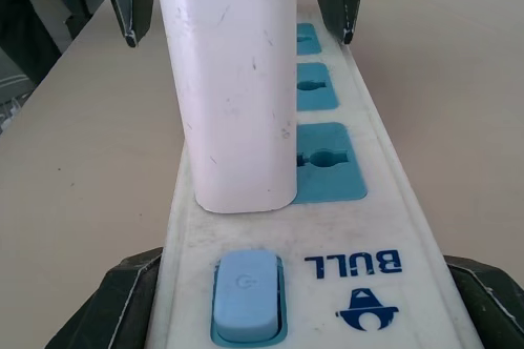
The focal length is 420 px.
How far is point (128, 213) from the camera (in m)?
0.151
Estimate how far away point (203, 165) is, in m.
0.083
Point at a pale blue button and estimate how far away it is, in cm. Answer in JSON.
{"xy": [248, 290], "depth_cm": 7.0}
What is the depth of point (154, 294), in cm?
7.8
